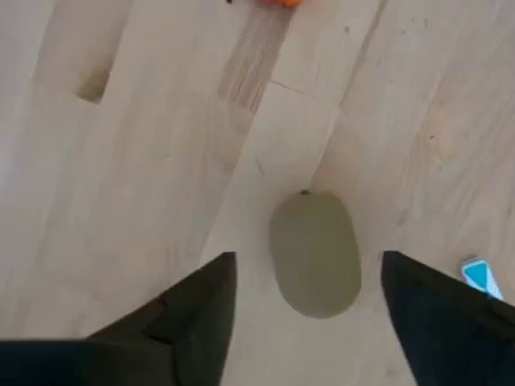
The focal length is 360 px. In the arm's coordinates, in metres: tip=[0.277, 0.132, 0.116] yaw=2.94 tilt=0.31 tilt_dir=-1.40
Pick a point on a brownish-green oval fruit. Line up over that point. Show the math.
Brownish-green oval fruit: pixel (314, 247)
Spot straight below the gripper: (310, 226)
Error right in the picture ~ 0.003 m
Error up in the picture ~ -0.011 m
Picture right, in the arm's axes = (cos(yaw), sin(yaw)) = (cos(2.94), sin(2.94)) = (-0.980, 0.200)
Picture up, in the arm's axes = (-sin(yaw), cos(yaw)) = (-0.200, -0.980)
Move = error right * picture right + error up * picture up = 0.003 * (-0.980, 0.200) + (-0.011) * (-0.200, -0.980) = (-0.001, 0.011) m
Target = tip + move = (0.277, 0.132) + (-0.001, 0.011) = (0.276, 0.143) m
Distance to move = sqrt((-0.001)**2 + 0.011**2) = 0.011 m
Lined up to begin with (within 0.02 m)? 0.011 < 0.02, so yes
